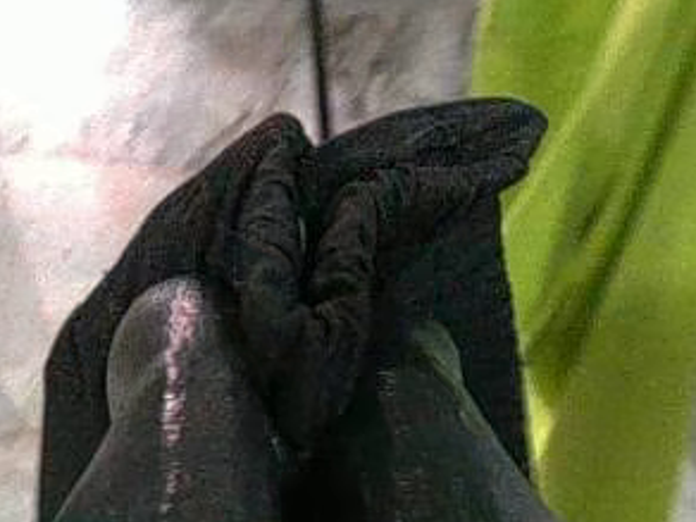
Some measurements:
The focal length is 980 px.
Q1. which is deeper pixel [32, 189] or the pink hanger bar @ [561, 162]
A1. I don't see the pink hanger bar anywhere in the frame.

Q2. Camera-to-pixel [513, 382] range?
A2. 3.8 inches

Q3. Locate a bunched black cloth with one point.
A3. [375, 187]

